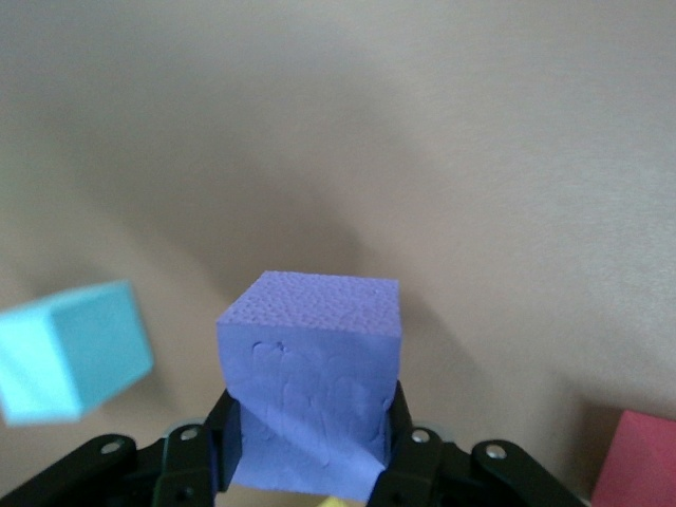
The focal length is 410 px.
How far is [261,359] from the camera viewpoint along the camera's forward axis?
0.129m

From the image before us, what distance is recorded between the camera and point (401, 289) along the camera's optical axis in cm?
22.0

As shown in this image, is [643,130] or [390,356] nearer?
[390,356]

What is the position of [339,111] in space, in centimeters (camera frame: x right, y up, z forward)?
(-0.1, 7.5, 20.8)

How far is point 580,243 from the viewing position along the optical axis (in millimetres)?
192

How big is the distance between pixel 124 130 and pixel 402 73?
0.548 ft

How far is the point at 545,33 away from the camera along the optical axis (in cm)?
17.7

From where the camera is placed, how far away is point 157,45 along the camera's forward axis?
0.225m

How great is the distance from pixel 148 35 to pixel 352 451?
23.6 centimetres

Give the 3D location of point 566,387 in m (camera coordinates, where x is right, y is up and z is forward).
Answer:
(0.116, -0.066, 0.209)

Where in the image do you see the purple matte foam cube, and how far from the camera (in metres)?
(312, 370), 0.128 metres

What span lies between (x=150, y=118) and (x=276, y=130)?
0.079 meters

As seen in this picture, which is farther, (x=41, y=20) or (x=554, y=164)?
(x=41, y=20)

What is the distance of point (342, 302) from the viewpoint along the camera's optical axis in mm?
146

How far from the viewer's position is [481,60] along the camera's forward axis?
7.32 inches

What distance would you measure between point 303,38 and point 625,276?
0.635ft

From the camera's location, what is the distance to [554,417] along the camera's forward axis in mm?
214

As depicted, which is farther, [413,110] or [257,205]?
[257,205]
